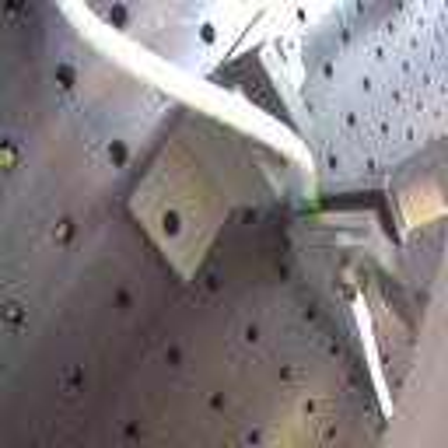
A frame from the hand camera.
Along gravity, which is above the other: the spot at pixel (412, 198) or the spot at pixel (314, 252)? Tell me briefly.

It's the spot at pixel (412, 198).

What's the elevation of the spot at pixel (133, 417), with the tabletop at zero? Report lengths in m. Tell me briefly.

Its height is 0.000 meters.

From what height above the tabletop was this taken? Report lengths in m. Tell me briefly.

It's 0.113 meters up.

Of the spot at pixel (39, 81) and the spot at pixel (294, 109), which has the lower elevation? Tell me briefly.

The spot at pixel (39, 81) is lower.

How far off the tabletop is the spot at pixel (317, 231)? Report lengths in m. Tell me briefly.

It's 0.029 meters up.

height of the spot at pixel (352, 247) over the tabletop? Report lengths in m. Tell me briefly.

It's 0.047 meters up.

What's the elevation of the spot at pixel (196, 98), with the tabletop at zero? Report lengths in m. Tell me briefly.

Its height is 0.037 meters.

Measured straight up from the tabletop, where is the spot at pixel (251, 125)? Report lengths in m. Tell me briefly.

Its height is 0.039 meters.

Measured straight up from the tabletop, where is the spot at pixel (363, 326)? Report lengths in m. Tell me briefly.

Its height is 0.015 meters.

